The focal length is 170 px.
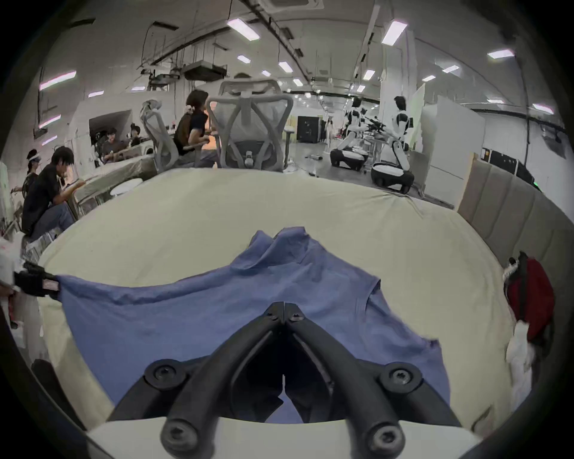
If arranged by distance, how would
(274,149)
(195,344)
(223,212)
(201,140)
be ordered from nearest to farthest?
(195,344), (223,212), (274,149), (201,140)

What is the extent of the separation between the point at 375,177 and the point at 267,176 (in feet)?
7.331

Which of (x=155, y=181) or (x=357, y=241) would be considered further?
(x=155, y=181)

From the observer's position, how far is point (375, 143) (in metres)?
2.833

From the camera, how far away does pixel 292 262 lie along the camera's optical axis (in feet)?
1.075

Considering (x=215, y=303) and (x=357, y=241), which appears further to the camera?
(x=357, y=241)

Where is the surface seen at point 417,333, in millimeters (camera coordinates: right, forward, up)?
(223, 197, -176)

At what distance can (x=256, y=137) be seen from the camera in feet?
3.132

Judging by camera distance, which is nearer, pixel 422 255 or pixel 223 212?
pixel 422 255

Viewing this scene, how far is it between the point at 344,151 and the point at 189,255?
349.8 centimetres

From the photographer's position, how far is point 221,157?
108.1 centimetres

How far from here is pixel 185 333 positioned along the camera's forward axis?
0.190 metres

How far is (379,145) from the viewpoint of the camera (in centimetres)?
278.7

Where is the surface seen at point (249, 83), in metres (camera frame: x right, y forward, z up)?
(-0.196, 0.663, 0.770)

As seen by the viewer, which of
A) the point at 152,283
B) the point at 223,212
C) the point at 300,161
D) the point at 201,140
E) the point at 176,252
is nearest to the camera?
the point at 152,283

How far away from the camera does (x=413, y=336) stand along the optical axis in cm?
19.1

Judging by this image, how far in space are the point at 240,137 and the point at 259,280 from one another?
0.966 meters

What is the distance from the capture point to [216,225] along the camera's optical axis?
44.0 centimetres

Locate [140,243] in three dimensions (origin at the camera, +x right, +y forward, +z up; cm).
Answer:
(-39.9, 35.1, -3.6)

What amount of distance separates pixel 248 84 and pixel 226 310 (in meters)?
0.995

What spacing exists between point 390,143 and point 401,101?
0.748 metres

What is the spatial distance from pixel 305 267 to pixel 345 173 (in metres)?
2.964

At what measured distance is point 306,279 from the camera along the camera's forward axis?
295 mm
